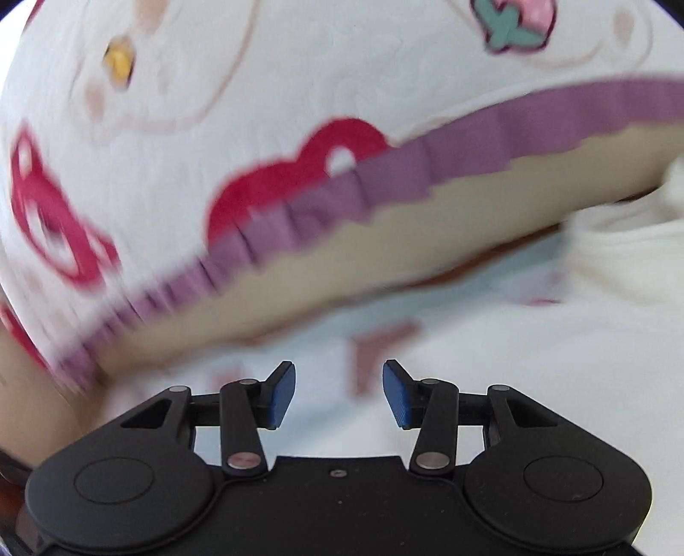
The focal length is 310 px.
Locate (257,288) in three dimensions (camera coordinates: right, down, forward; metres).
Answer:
(-0.089, -0.015, 0.353)

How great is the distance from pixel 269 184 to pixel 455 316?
7.38 inches

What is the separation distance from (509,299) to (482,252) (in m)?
0.07

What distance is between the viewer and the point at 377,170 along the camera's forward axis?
0.23 meters

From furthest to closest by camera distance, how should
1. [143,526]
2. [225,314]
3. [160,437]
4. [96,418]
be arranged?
[96,418] > [225,314] > [160,437] > [143,526]

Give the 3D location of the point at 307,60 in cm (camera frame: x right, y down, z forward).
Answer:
(-2.0, -16.3, 17.2)

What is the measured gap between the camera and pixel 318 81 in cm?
18.4

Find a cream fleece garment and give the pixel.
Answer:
(630, 260)

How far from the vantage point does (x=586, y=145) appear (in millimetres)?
173

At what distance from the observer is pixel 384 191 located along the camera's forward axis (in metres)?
0.24

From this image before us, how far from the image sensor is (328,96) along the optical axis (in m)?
0.19

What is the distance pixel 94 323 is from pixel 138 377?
0.492 ft

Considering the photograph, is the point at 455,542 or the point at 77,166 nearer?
the point at 455,542

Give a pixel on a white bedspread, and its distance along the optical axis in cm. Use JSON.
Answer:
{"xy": [257, 107], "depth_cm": 20.2}

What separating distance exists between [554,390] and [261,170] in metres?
0.27

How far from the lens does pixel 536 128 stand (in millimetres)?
174

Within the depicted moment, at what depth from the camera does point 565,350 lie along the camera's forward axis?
0.17m

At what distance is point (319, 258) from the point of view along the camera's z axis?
1.014 ft

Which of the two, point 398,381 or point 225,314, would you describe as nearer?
point 398,381
